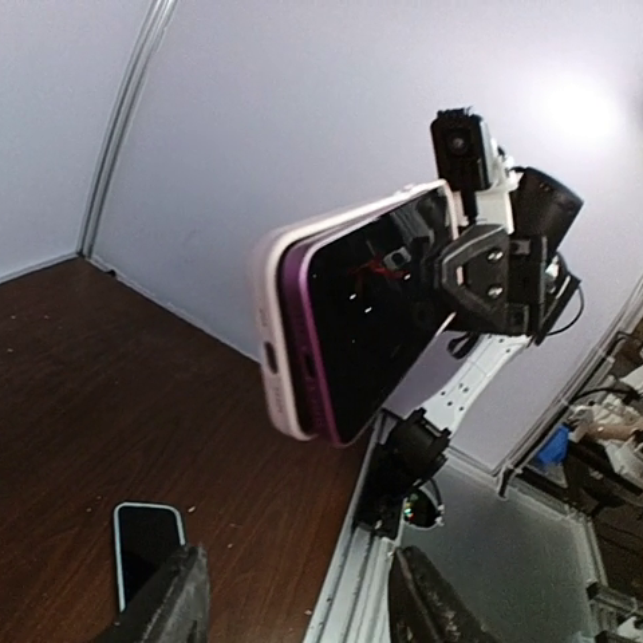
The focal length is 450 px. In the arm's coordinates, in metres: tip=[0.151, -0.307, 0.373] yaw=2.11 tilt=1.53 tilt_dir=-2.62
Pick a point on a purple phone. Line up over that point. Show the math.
Purple phone: pixel (365, 311)
Where the gripper would land: below the image
Error right in the image: about 0.011 m
Error up in the image: about 0.084 m
Image right, in the arm's axes = (cos(yaw), sin(yaw)) = (cos(2.11), sin(2.11)) = (-0.513, 0.858)
Image up, in the arm's axes = (-sin(yaw), cos(yaw)) = (-0.858, -0.513)
Move = error right * image right + error up * image up = 0.011 * (-0.513, 0.858) + 0.084 * (-0.858, -0.513) = (-0.078, -0.034) m
Goal = tip + move = (0.151, -0.307) + (-0.078, -0.034) = (0.073, -0.341) m
Distance to move = sqrt((-0.078)^2 + (-0.034)^2) = 0.085 m
Lined up before the move (within 0.02 m)? 0.085 >= 0.02, so no
